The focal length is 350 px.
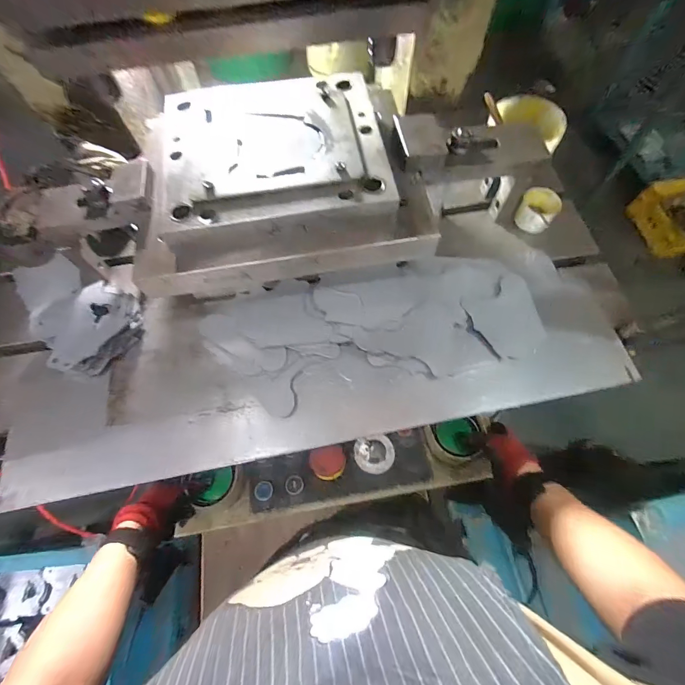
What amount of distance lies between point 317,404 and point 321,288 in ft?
0.64

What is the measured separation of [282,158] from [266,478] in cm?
50.3

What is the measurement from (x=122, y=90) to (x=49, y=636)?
0.97m

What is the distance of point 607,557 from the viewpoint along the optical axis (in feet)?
1.11

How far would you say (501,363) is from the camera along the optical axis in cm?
57.3

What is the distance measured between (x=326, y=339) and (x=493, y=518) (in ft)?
1.16

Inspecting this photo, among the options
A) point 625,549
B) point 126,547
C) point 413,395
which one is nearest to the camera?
point 625,549

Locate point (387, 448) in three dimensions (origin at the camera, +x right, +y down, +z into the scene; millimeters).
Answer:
(77, 181, 592)

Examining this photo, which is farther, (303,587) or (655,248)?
(655,248)

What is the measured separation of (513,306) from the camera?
606mm

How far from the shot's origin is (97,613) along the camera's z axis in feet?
1.15

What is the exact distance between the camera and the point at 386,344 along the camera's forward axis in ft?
1.85

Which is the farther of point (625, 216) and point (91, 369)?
point (625, 216)

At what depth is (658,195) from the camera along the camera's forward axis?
1.70 metres

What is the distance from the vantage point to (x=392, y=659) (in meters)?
0.19

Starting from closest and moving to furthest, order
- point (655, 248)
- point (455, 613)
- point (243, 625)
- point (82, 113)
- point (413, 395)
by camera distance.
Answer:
point (455, 613), point (243, 625), point (413, 395), point (82, 113), point (655, 248)

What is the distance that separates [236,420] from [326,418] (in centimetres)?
14.3

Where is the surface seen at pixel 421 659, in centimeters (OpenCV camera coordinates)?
(4.3, 17.3, 19.0)

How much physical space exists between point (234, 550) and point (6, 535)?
0.84 metres

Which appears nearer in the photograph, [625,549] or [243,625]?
[243,625]

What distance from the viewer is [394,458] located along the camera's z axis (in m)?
0.60

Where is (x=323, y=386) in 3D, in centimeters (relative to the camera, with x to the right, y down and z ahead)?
(-3.0, 7.1, 55.8)

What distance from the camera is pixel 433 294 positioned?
1.957 feet
